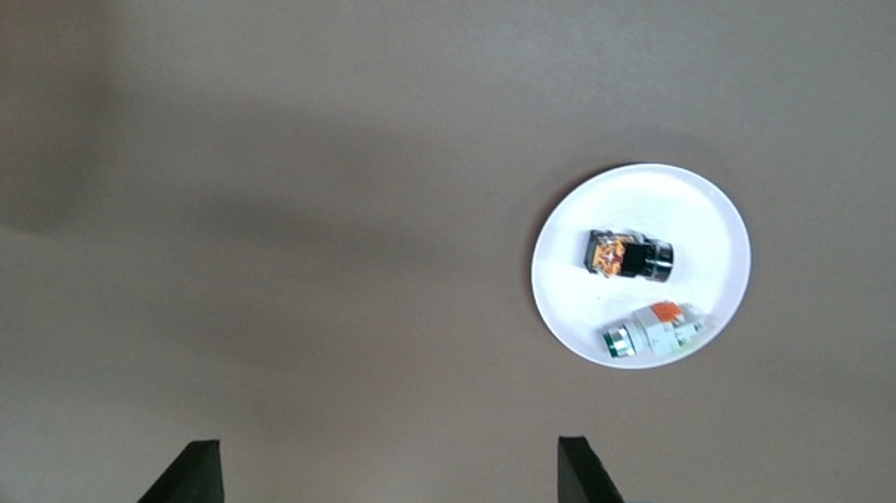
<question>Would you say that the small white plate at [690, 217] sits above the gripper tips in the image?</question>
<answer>yes</answer>
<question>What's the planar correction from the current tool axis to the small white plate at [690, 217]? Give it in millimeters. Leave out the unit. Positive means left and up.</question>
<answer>[-239, 42]</answer>
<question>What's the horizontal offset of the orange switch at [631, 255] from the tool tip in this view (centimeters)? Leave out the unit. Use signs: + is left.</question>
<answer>-18.2</answer>
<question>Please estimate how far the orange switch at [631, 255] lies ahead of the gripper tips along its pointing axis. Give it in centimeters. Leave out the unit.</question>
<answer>31.0</answer>
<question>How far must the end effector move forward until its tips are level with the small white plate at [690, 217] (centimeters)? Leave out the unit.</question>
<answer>32.7</answer>
